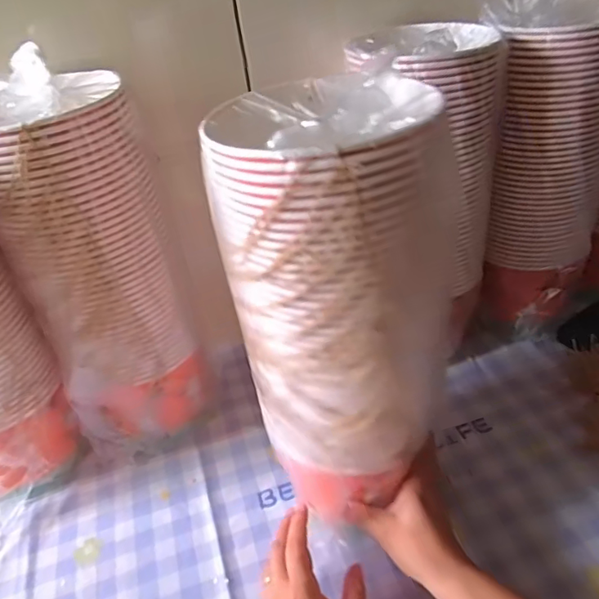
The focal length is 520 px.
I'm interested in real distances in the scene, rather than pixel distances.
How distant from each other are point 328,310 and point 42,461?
44.8 cm

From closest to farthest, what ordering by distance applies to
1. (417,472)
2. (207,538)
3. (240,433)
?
(417,472), (207,538), (240,433)

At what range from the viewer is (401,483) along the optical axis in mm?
514

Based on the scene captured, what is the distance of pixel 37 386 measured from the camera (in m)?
0.586

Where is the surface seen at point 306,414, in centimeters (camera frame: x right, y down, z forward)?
(0.5, 9.5, 42.7)

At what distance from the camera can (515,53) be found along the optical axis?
56.3 cm

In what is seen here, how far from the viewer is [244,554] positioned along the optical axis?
1.845ft

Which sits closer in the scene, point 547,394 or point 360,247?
point 360,247

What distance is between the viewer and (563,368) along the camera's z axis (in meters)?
0.722

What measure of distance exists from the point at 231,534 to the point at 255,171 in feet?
1.433

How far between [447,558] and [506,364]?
14.52 inches

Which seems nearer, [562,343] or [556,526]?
[556,526]

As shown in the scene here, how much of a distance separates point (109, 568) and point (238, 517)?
0.147 meters

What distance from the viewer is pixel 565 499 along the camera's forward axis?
1.892ft

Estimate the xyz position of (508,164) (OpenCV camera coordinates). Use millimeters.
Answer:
(261, -168, 643)

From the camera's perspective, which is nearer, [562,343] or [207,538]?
[207,538]

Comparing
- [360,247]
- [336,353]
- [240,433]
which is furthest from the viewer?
[240,433]

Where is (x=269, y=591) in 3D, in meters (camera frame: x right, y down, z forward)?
(-0.027, 0.259, 0.461)

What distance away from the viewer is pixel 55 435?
62.1cm

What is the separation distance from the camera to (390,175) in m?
0.308

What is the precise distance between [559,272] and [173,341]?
20.45 inches

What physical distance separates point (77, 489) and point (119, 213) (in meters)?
0.375

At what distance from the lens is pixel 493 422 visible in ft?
2.223
